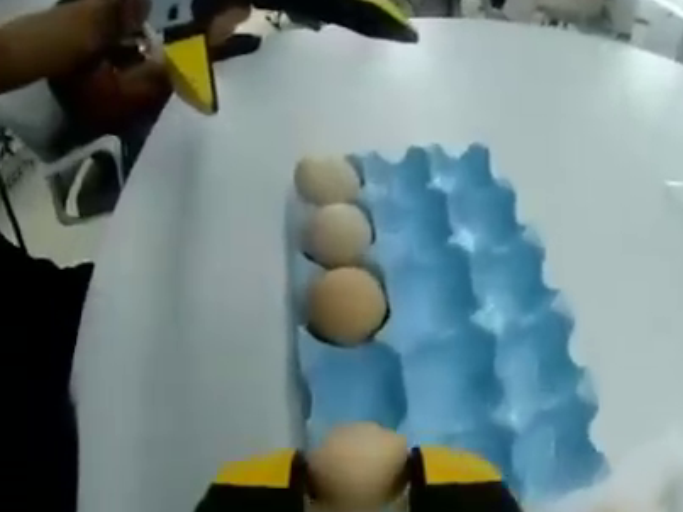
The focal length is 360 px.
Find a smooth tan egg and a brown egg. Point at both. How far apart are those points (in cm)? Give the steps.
Smooth tan egg: at (339, 229), depth ≈ 19.0 cm
Brown egg: at (358, 467), depth ≈ 9.8 cm
Gap in the image plane ≈ 8.5 cm
Depth gap = 19.0 - 9.8 = 9.2 cm
Distance = √(gap in the image plane² + depth gap²) = √(8.5² + 9.2²) = 12.5 cm
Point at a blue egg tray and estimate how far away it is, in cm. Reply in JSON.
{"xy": [466, 368], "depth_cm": 16.9}
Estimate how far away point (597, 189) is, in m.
0.258
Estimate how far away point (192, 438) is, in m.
0.184
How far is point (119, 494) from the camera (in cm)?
16.3
